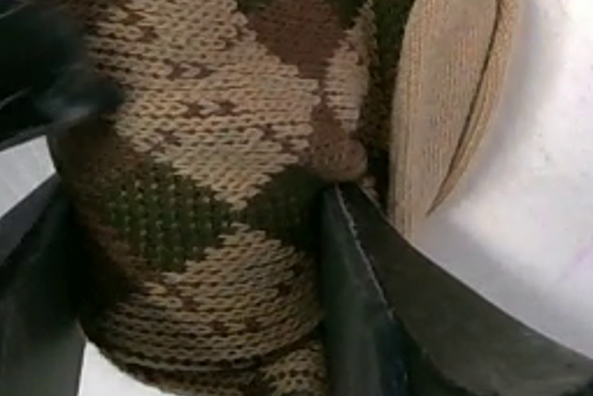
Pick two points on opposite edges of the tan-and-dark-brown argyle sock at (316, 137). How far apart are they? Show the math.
True size: about 6.5 cm
Edges: (64, 179), (489, 110)
Size in pixels = sqrt((489 - 64)^2 + (179 - 110)^2) = 431 px
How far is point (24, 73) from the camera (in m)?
0.105
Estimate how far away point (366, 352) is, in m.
0.079
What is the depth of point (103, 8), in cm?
11.3
